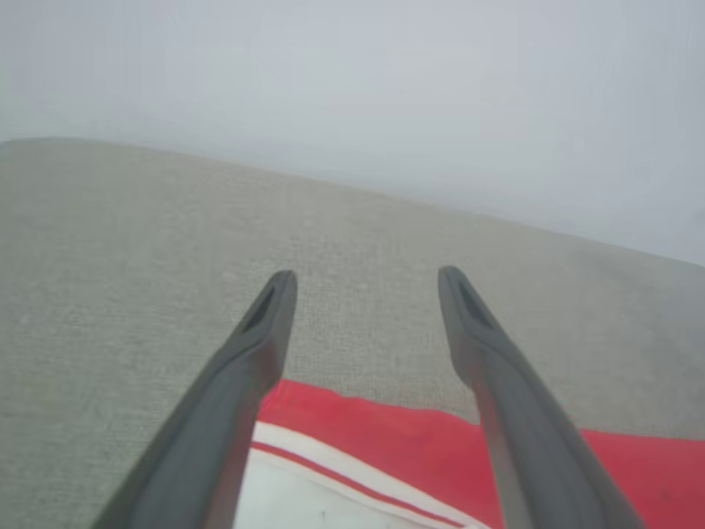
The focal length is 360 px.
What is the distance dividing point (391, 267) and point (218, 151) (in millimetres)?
428

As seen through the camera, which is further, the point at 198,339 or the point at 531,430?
the point at 198,339

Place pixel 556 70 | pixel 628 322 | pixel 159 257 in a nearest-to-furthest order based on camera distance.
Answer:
pixel 159 257 < pixel 628 322 < pixel 556 70

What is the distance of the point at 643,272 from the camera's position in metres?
0.447

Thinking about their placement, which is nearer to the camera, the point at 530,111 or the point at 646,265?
the point at 646,265

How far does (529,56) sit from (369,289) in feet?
1.490

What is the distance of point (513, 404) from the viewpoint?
0.208ft

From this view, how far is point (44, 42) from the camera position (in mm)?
524

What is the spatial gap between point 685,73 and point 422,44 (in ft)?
1.398

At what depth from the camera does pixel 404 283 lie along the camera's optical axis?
0.329 meters

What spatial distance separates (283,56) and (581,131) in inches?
19.55

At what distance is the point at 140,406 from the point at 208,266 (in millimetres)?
117

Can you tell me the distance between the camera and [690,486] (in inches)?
8.38

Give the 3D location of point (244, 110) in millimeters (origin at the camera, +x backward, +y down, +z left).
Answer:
(-574, -244, 170)

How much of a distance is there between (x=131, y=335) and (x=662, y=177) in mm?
843

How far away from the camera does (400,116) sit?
1.859 ft

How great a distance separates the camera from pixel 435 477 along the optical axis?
20.5cm

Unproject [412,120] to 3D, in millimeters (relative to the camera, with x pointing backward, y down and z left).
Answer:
(-571, -235, -97)

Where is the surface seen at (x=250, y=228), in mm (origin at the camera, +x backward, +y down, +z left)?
(-349, -35, 95)

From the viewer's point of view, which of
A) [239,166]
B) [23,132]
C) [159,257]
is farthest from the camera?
[23,132]

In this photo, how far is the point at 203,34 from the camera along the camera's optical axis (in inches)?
19.93

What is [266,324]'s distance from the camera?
0.083 meters

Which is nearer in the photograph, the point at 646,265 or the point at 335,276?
the point at 335,276
